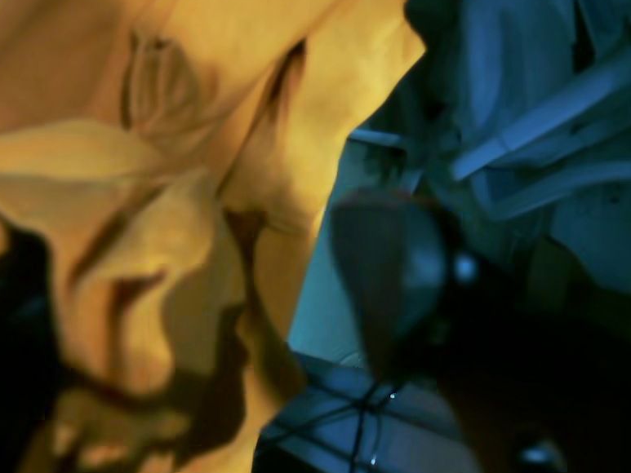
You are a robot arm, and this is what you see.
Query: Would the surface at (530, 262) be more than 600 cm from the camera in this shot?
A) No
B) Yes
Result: A
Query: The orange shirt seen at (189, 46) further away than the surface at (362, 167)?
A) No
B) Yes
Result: A
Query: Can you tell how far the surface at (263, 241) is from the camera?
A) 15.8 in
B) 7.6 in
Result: B
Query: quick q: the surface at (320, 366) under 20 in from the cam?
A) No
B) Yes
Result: B
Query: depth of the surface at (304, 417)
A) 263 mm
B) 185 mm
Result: A
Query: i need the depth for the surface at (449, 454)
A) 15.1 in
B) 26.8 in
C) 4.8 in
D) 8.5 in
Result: D
